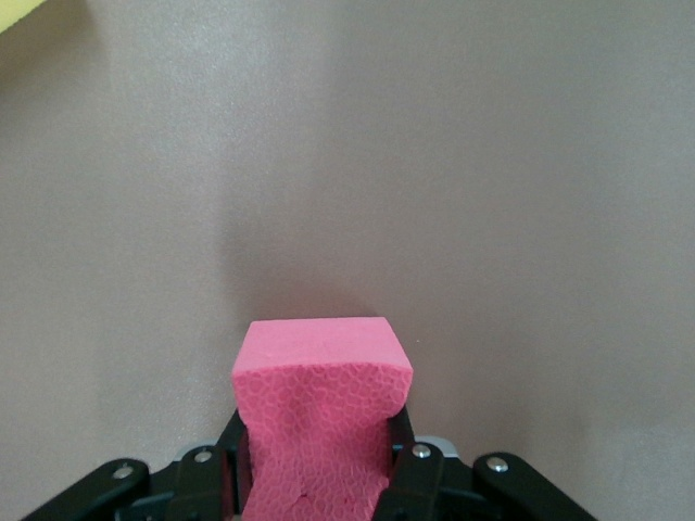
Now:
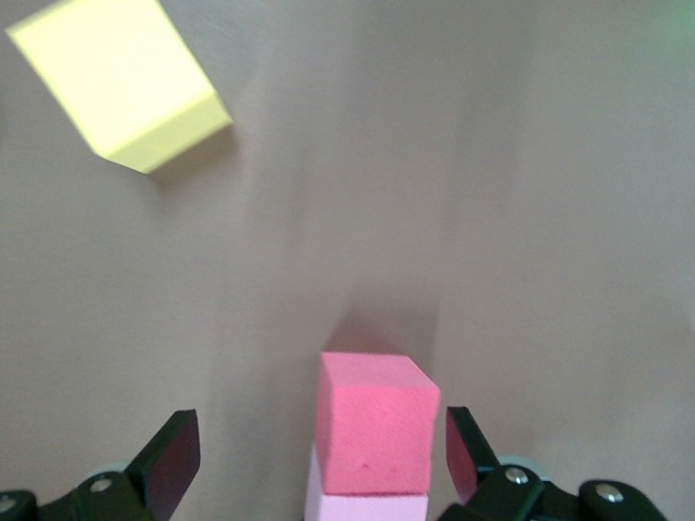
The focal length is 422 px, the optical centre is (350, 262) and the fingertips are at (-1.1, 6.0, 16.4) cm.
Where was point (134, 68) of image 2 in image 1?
out of view
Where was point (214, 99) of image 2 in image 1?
out of view
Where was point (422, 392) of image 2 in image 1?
[388, 367]
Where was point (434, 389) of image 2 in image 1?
[405, 362]
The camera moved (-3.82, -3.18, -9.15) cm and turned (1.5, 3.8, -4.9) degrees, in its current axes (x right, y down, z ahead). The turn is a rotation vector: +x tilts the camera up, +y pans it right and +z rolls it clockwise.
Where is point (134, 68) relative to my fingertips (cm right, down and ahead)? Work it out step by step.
Match in image 1: out of view, so can't triangulate
Depth by eye ~ 18.4 cm
Right of the camera ~ -9.5 cm
Down from the camera ~ -8.6 cm
From the fingertips = (right, down, depth) - fingertips = (-9.5, -8.6, 18.4) - (-1.1, 6.0, 16.4) = (-8.4, -14.6, 2.0) cm
If I closed now, would that point be between the fingertips? no
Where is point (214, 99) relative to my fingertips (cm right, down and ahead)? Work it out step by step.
Match in image 1: out of view, so can't triangulate
Depth by eye ~ 19.9 cm
Right of the camera = (x - centre x) * depth / focal length = (214 - 350) * 19.9 / 422 = -6.4 cm
Down from the camera = (y - centre y) * depth / focal length = (99 - 262) * 19.9 / 422 = -7.7 cm
From the fingertips = (right, down, depth) - fingertips = (-6.4, -7.7, 19.9) - (-1.1, 6.0, 16.4) = (-5.3, -13.7, 3.5) cm
If I closed now, would that point be between the fingertips? no
